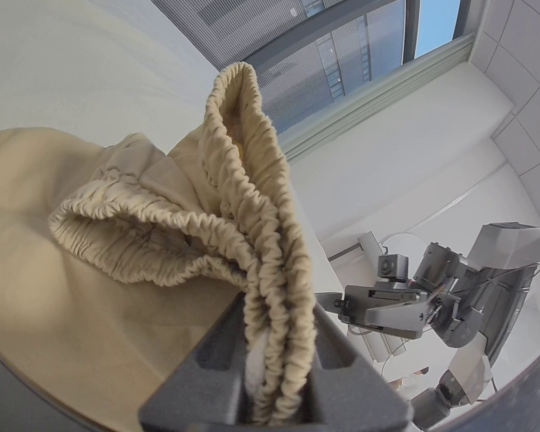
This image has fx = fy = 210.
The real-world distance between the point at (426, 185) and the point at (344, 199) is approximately ninety-seven centimetres.
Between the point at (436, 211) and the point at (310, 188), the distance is one hundred fifty centimetres.
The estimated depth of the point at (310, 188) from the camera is two hundred thirteen centimetres.
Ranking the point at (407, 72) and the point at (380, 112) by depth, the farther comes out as the point at (380, 112).
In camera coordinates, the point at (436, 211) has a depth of one hundred ninety-seven centimetres.
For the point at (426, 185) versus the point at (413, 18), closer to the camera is the point at (413, 18).
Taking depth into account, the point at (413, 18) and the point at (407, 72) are forty-nine centimetres apart.
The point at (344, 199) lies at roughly two hundred seven centimetres from the camera.
